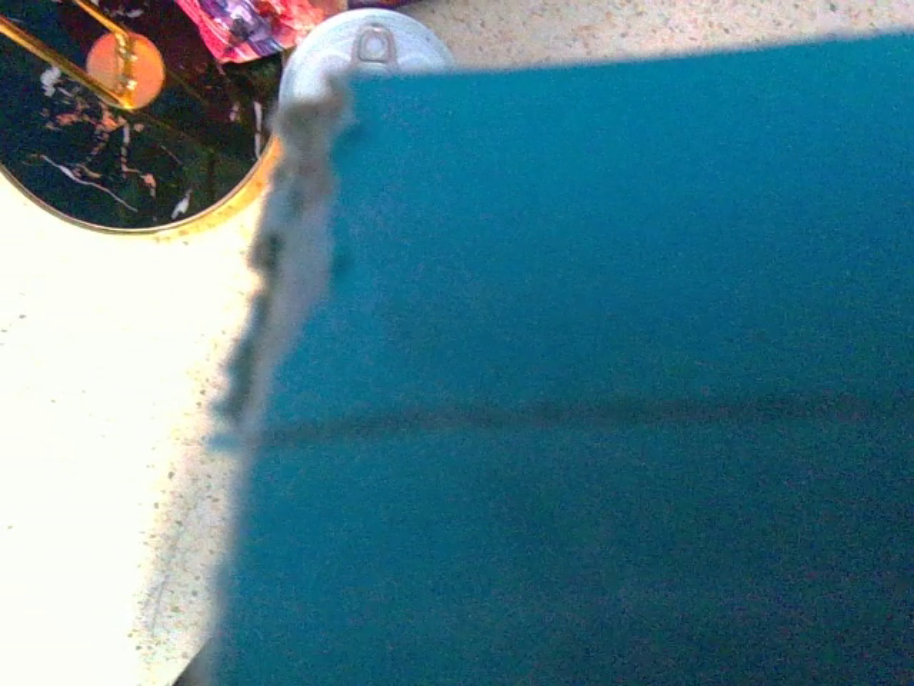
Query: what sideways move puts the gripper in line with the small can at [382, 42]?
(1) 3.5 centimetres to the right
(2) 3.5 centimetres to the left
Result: (2) 3.5 centimetres to the left
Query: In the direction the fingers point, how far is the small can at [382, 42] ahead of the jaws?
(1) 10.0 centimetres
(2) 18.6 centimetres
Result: (2) 18.6 centimetres
